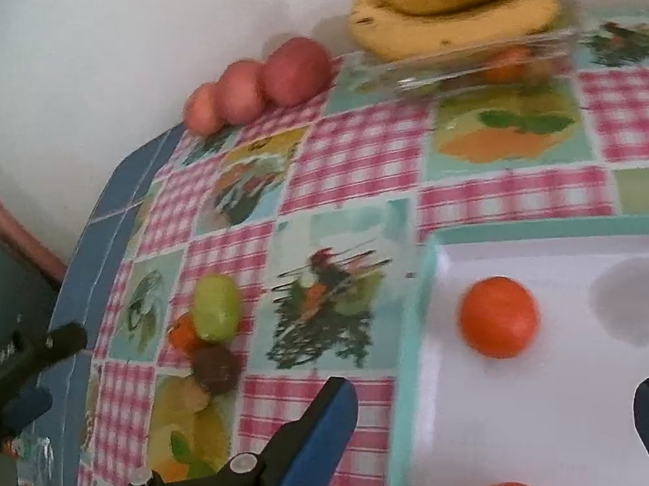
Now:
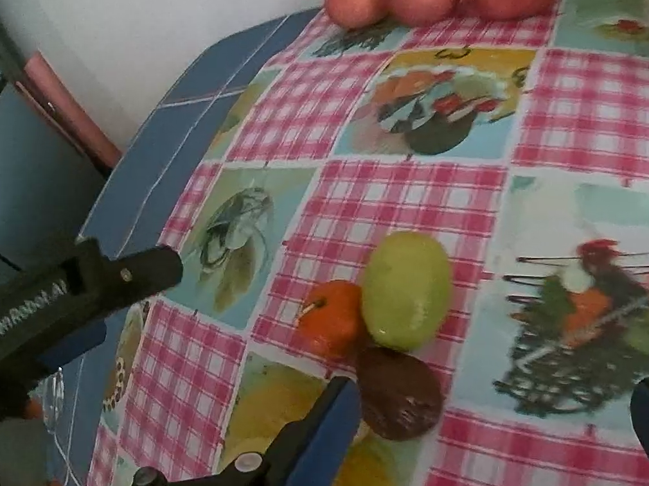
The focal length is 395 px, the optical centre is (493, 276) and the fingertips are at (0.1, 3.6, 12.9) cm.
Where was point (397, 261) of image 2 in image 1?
[203, 290]
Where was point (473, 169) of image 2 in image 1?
[259, 225]
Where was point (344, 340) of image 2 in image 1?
[189, 345]
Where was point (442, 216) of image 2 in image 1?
[243, 261]
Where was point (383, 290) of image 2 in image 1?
[197, 309]
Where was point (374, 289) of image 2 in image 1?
[194, 310]
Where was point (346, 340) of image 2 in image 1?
[190, 345]
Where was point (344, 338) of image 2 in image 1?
[189, 344]
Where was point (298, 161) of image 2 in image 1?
[175, 246]
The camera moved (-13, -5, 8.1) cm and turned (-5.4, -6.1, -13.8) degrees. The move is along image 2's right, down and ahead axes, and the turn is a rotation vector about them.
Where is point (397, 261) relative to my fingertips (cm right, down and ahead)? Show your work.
Match in image 1: (203, 290)
Lens distortion: too large to triangulate
Depth ≈ 15.3 cm
Right of the camera = (x - centre x) · depth / focal length = (397 - 493) · 15.3 / 395 = -3.7 cm
Down from the camera = (y - centre y) · depth / focal length = (261 - 276) · 15.3 / 395 = -0.6 cm
Offset = (right, down, depth) - fingertips = (-3.7, -0.6, 15.3) - (0.1, 3.6, 12.9) = (-3.8, -4.2, 2.4) cm
Is that point where the fingertips would close? no
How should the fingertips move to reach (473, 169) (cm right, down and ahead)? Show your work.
Match in image 1: (259, 225)
Lens distortion: too large to triangulate
Depth ≈ 20.7 cm
Right of the camera ≈ -1.0 cm
Down from the camera ≈ -5.8 cm
Offset = (right, down, depth) - fingertips = (-1.0, -5.8, 20.7) - (0.1, 3.6, 12.9) = (-1.1, -9.4, 7.8) cm
Is that point where the fingertips would close? no
